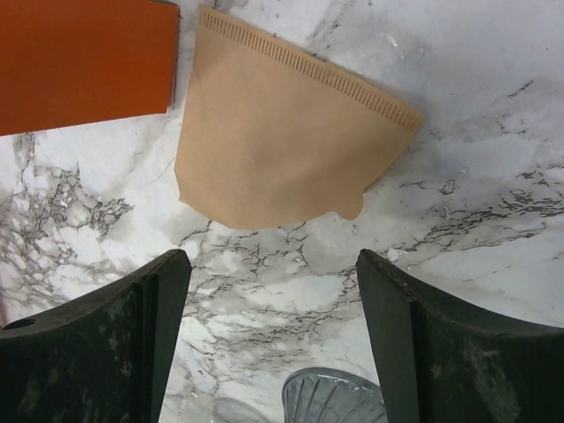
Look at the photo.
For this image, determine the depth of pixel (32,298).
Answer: Maybe 44.0 cm.
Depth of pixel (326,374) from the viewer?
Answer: About 23.7 cm from the camera.
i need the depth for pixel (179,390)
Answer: Estimated at 36.0 cm.
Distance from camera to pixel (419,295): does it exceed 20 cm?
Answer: no
